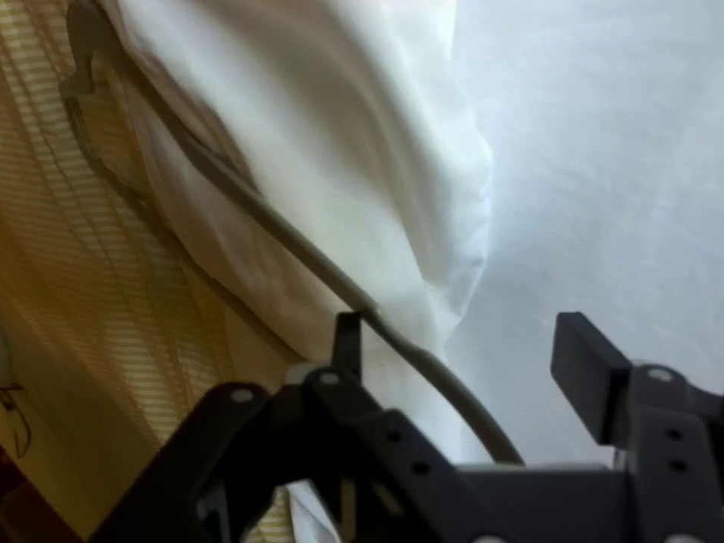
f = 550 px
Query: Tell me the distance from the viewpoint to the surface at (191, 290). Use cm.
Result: 36.2 cm
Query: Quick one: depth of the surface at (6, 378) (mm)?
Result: 1184 mm
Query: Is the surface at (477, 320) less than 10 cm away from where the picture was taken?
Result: no
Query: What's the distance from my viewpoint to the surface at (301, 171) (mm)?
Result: 187 mm
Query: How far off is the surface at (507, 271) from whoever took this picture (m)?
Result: 0.234 m
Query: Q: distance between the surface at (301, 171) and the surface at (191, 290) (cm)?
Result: 20.3 cm
